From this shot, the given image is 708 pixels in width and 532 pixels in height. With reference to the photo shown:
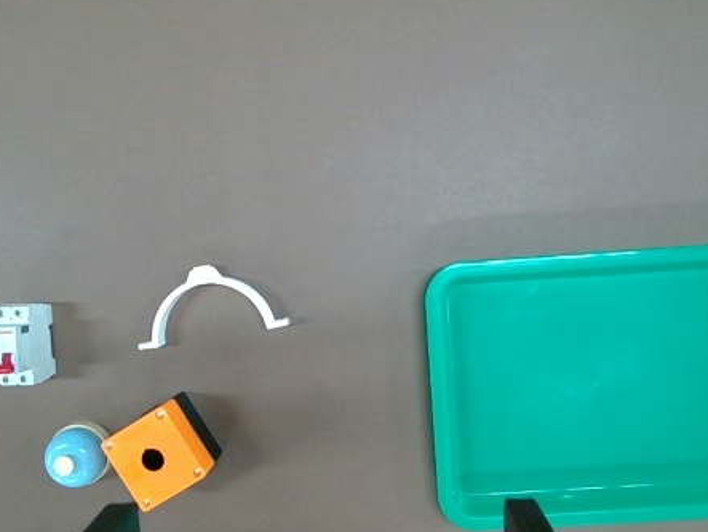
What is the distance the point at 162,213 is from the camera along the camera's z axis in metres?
0.622

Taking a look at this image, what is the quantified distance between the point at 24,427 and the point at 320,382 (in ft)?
1.032

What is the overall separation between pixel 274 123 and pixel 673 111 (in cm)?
38.5

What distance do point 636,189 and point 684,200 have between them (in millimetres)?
48

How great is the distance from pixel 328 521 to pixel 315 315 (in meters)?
0.214

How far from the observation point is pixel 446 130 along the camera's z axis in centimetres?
60.3

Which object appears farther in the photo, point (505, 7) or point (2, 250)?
point (2, 250)

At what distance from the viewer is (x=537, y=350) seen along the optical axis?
1.990 feet

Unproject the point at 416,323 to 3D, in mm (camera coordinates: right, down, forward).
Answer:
(62, 57, 613)

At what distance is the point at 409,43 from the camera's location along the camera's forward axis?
0.601 meters

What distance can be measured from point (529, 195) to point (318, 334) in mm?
248

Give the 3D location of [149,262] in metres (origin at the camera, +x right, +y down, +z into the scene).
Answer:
(-0.206, -0.003, 0.625)

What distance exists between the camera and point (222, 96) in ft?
2.015

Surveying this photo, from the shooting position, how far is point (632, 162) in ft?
1.949

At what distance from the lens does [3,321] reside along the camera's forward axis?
1.911 feet

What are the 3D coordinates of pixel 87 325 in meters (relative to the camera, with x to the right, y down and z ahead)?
(-0.273, 0.061, 0.632)

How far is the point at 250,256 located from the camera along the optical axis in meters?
0.619

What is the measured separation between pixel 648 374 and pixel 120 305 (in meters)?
0.532

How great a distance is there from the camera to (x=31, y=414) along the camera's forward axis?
2.099ft
